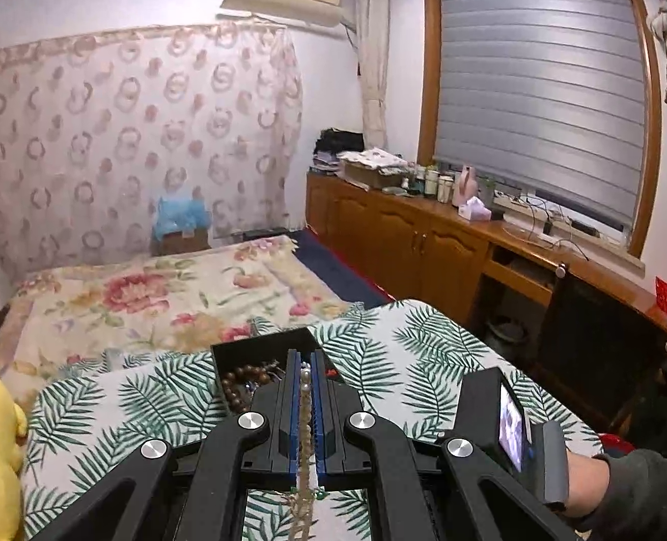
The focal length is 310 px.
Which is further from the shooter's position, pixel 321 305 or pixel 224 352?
pixel 321 305

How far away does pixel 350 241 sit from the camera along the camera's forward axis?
6.911 ft

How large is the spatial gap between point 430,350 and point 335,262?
0.954 meters

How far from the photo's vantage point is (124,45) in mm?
1219

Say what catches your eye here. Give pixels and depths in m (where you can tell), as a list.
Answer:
- floral blanket [164, 296]: 1.020 m
- pearl necklace [304, 444]

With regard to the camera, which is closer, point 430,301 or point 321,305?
point 321,305

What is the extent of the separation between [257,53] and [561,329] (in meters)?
2.277

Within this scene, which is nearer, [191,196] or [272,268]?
[272,268]

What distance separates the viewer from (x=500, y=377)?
0.656 ft

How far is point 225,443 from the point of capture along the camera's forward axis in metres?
0.067

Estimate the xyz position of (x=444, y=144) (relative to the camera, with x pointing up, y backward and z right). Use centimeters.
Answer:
(84.2, -188.3, 75.1)

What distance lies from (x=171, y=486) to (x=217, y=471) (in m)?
0.015

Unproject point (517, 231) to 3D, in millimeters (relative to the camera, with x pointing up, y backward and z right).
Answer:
(207, -1407, 949)

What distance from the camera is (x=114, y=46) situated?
1180 mm

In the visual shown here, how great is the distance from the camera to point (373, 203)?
1857 mm

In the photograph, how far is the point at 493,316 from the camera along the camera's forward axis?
5.201 feet

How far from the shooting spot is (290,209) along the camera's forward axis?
239.6cm

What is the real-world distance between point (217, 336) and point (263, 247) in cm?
69.7
